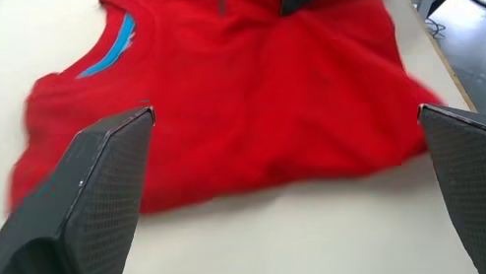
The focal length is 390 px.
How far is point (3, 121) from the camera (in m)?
0.23
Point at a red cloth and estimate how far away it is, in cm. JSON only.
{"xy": [267, 99], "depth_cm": 24.1}
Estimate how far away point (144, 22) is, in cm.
30.7
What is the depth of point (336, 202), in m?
0.20
